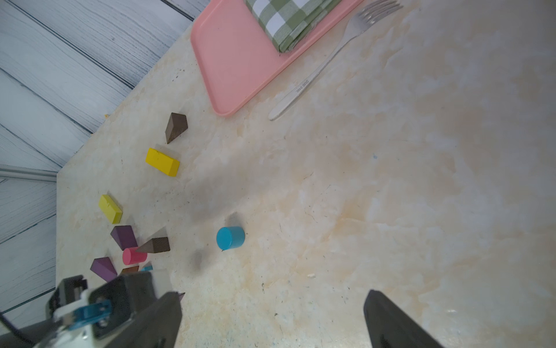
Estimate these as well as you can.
If the blue cylinder seen at (230,236) were picked up and set down right beside the yellow painted bar block seen at (111,209), would it have moved mostly toward the camera or away from the camera?
Answer: away from the camera
With only the camera's flash lighting them and equally reflective surfaces, which should I tell someone will look brighter, the blue cylinder seen at (230,236) or the yellow painted bar block seen at (111,209)?
Answer: the blue cylinder
Reading this photo right to left, which comes first, the yellow painted bar block seen at (111,209) or the blue cylinder seen at (230,236)?
Answer: the blue cylinder
If the photo were cut along a vertical line running between the blue cylinder seen at (230,236) and the yellow painted bar block seen at (111,209), which piece would hold the blue cylinder seen at (230,236), the left or right one?
Answer: right
